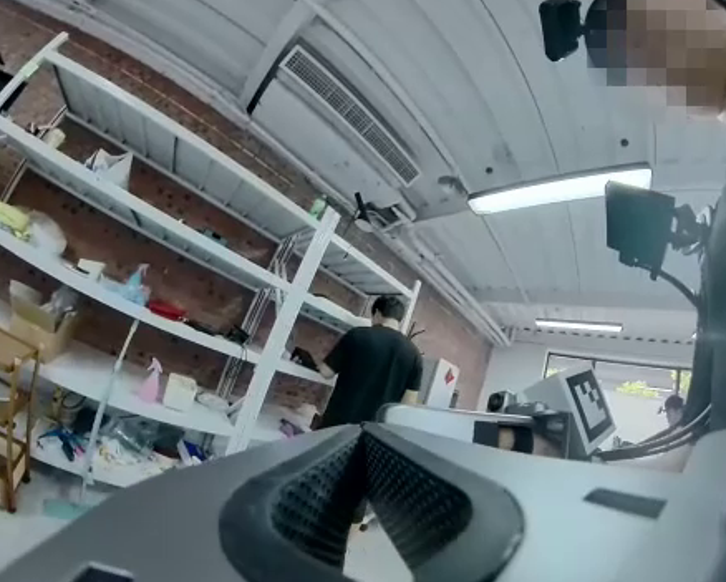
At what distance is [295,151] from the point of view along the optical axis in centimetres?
186.1

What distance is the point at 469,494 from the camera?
2.31 inches

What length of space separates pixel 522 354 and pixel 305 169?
15.647ft

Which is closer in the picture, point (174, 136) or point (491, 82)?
point (174, 136)

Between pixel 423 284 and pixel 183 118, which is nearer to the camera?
pixel 183 118

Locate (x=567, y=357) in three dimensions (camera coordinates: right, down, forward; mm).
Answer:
(3738, 1182, 3745)

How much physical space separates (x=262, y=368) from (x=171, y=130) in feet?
4.298

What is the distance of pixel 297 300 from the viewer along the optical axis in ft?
4.526

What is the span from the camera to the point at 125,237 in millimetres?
1216

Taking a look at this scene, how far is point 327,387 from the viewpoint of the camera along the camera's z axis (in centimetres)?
226.0

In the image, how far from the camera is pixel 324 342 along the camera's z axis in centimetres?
222.7

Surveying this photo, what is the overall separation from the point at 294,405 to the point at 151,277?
60.21 inches

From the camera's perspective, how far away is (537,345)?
4147 millimetres

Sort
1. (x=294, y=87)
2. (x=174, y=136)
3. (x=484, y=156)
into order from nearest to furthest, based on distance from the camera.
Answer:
1. (x=174, y=136)
2. (x=294, y=87)
3. (x=484, y=156)

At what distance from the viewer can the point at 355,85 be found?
4.873 ft

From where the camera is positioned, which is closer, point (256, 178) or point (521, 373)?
point (256, 178)

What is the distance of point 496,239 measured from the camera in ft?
7.981

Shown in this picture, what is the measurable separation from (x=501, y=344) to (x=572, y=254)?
2751 mm

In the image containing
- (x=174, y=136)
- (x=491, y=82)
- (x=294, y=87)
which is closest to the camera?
(x=174, y=136)

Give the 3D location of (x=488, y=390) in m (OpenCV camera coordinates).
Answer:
(2.427, 1.910, 4.349)

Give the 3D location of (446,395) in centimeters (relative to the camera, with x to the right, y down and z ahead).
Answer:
(91.3, 113.0, 251.6)

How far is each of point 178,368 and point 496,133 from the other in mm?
2744

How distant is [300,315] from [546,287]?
305.0cm
